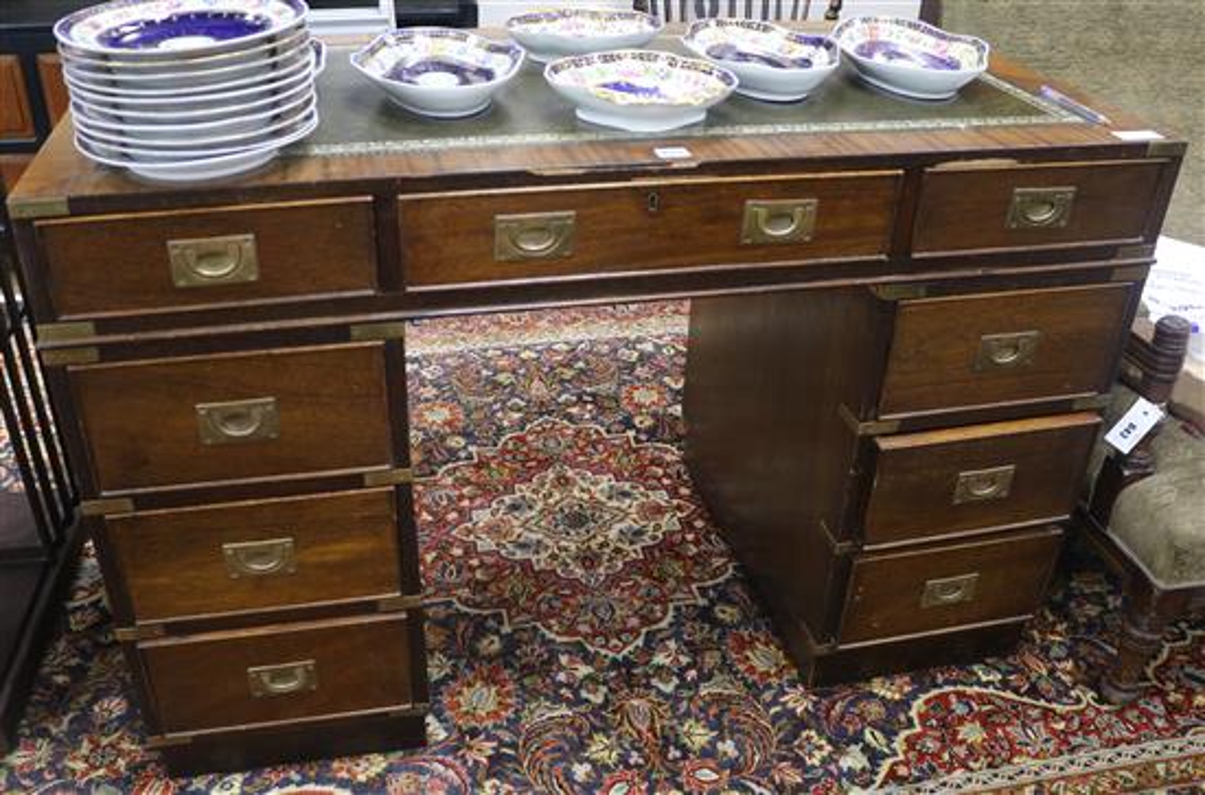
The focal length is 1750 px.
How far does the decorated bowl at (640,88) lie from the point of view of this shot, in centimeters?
190.2 cm

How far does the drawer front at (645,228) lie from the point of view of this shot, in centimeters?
179.2 cm

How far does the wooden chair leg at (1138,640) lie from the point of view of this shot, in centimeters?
210.7 cm

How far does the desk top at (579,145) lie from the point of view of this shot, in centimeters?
179.6 cm

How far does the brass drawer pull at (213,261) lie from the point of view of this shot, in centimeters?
170.4 cm

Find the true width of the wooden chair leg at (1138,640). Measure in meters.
0.050 m

